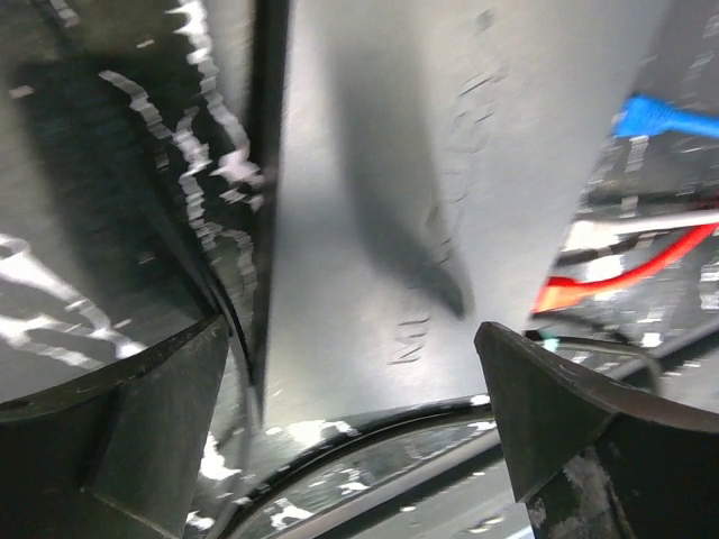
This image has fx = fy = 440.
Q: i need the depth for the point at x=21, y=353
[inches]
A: 5.3
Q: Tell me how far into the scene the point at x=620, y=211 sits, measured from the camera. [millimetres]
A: 188
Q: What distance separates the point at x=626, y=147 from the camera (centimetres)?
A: 16.9
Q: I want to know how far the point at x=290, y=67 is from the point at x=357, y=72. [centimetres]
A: 1.5
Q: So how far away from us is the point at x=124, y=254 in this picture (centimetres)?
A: 12.8
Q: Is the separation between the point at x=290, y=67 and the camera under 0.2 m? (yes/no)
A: yes
